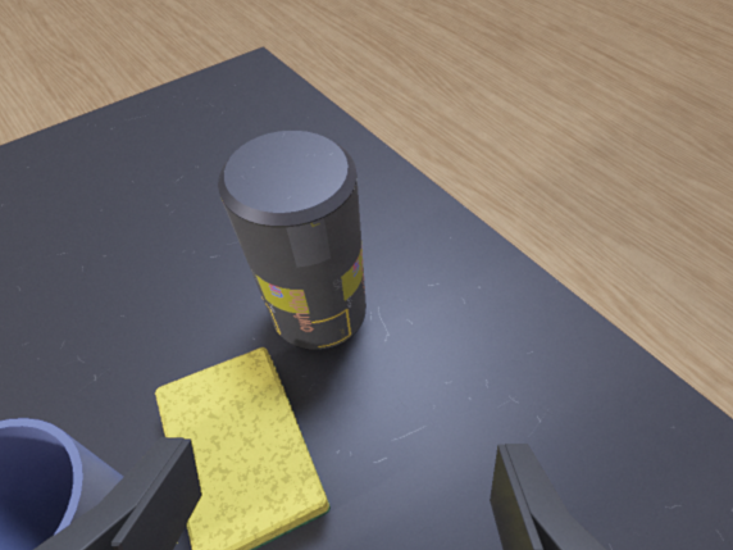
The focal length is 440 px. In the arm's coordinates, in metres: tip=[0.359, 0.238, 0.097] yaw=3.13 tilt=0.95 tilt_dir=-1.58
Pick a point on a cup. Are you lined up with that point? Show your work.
Cup: pixel (5, 500)
Going straight down, the gripper lands at: (368, 539)
Error right in the image ≈ -0.157 m
Error up in the image ≈ 0.007 m
Image right, in the arm's axes = (cos(yaw), sin(yaw)) = (cos(3.13), sin(3.13)) = (-1.000, 0.012)
Image up, in the arm's axes = (-sin(yaw), cos(yaw)) = (-0.012, -1.000)
Move = error right × image right + error up × image up = -0.157 × (-1.000, 0.012) + 0.007 × (-0.012, -1.000) = (0.157, -0.009) m
Goal = tip + move = (0.359, 0.238) + (0.157, -0.009) = (0.516, 0.229) m
Length of the move = √(0.157² + (-0.009)²) = 0.157 m
Lined up (within 0.02 m)? 0.157 ≥ 0.02, so no
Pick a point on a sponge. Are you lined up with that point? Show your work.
Sponge: pixel (242, 457)
Going straight down, the gripper lands at: (368, 539)
Error right in the image ≈ -0.067 m
Error up in the image ≈ 0.037 m
Image right, in the arm's axes = (cos(yaw), sin(yaw)) = (cos(3.13), sin(3.13)) = (-1.000, 0.012)
Image up, in the arm's axes = (-sin(yaw), cos(yaw)) = (-0.012, -1.000)
Move = error right × image right + error up × image up = -0.067 × (-1.000, 0.012) + 0.037 × (-0.012, -1.000) = (0.067, -0.038) m
Goal = tip + move = (0.359, 0.238) + (0.067, -0.038) = (0.426, 0.200) m
Length of the move = √(0.067² + (-0.038)²) = 0.077 m
Lined up (within 0.02 m)? 0.077 ≥ 0.02, so no
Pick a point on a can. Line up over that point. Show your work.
Can: pixel (300, 233)
Going straight down, the gripper lands at: (368, 539)
Error right in the image ≈ -0.031 m
Error up in the image ≈ 0.116 m
Image right, in the arm's axes = (cos(yaw), sin(yaw)) = (cos(3.13), sin(3.13)) = (-1.000, 0.012)
Image up, in the arm's axes = (-sin(yaw), cos(yaw)) = (-0.012, -1.000)
Move = error right × image right + error up × image up = -0.031 × (-1.000, 0.012) + 0.116 × (-0.012, -1.000) = (0.030, -0.116) m
Goal = tip + move = (0.359, 0.238) + (0.030, -0.116) = (0.389, 0.122) m
Length of the move = √(0.030² + (-0.116)²) = 0.120 m
Lined up already (within 0.02 m)? 0.120 ≥ 0.02, so no
